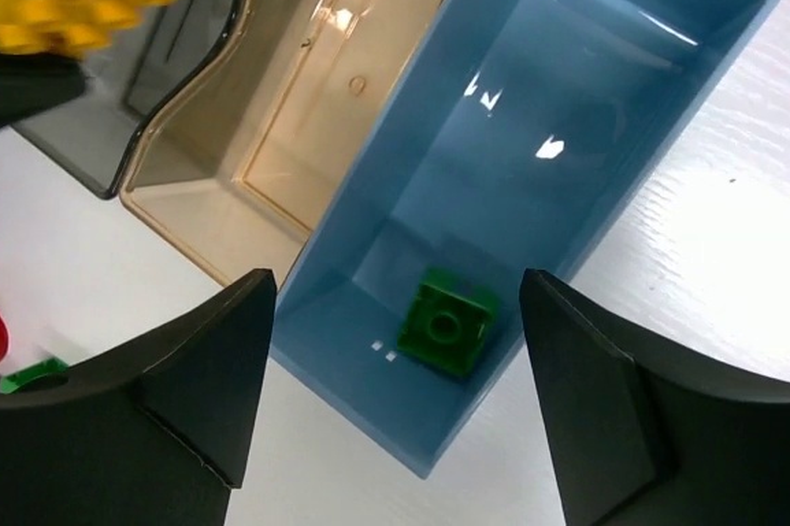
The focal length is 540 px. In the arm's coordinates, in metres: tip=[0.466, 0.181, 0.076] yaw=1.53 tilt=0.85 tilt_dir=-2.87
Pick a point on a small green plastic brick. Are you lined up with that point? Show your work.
Small green plastic brick: at (449, 319)
Going straight down, the gripper lands at: (464, 242)
Gap right in the image ≈ -0.001 m
Gap up in the image ≈ -0.027 m
Image right, in the arm's axes = (cos(yaw), sin(yaw)) = (cos(1.53), sin(1.53)) = (0.041, 0.999)
Image up, in the arm's axes = (-sin(yaw), cos(yaw)) = (-0.999, 0.041)
Move = gap right × image right + gap up × image up = -0.001 × (0.041, 0.999) + (-0.027) × (-0.999, 0.041) = (0.027, -0.002) m
Target = tip + move = (0.466, 0.181) + (0.027, -0.002) = (0.493, 0.179) m
Length of the move = √(0.027² + (-0.002)²) = 0.027 m
Lined up (within 0.02 m)? 0.027 ≥ 0.02, so no
